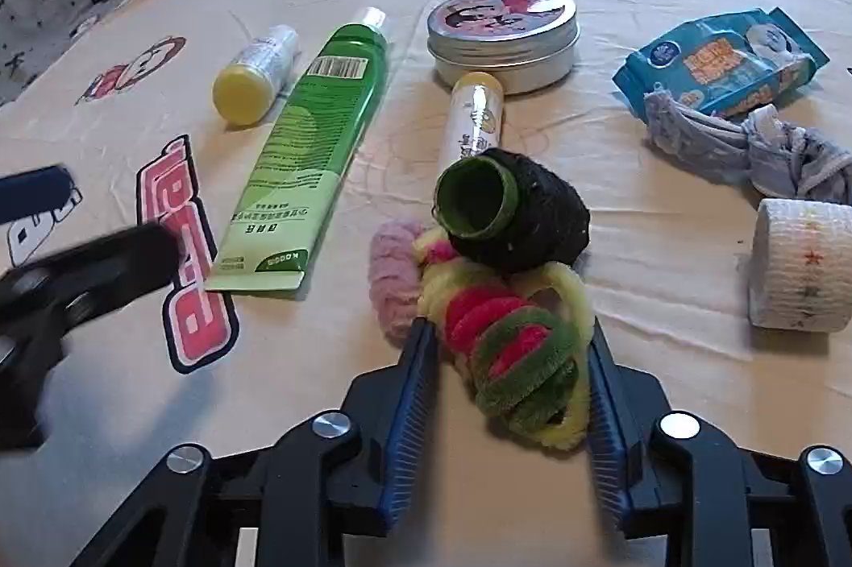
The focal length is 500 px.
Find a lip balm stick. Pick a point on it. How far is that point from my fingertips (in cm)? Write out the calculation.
Where the fingertips would meet: at (504, 349), depth ≈ 12.9 cm
Lip balm stick: at (474, 118), depth ≈ 17.2 cm
Ahead = object depth − fingertip depth = 17.2 − 12.9 = 4.3 cm
Right of the fingertips ≈ -1.0 cm
Down from the fingertips ≈ -6.9 cm
Straight-line distance = √(ahead² + right² + down²) = √(4.3² + (-1.0)² + (-6.9)²) = 8.2 cm
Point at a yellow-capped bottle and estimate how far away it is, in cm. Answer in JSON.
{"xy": [256, 74], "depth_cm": 21.1}
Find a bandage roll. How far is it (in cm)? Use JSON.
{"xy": [808, 275], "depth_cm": 10.0}
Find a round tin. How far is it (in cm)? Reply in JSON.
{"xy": [502, 30], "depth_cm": 19.5}
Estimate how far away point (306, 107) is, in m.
0.203
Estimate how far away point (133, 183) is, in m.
0.203
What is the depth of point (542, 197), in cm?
11.2
